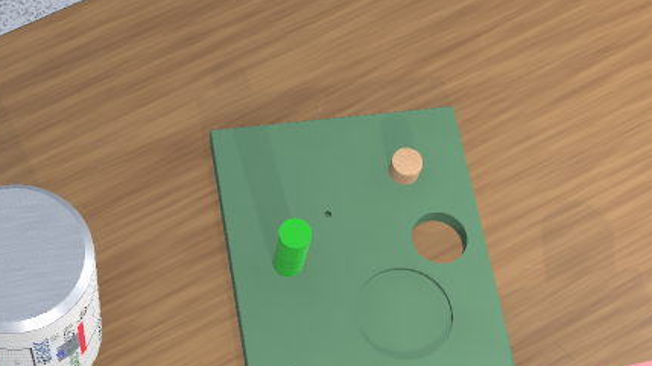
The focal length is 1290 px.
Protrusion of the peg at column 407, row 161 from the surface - 1.2 centimetres
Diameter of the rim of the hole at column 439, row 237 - 3.1 centimetres
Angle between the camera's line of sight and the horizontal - 63 deg
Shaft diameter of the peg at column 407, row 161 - 1.7 centimetres
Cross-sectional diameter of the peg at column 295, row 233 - 1.7 centimetres
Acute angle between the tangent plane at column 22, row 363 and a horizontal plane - 90 deg
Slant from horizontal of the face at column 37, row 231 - 0 deg
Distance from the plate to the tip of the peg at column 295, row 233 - 3.9 centimetres
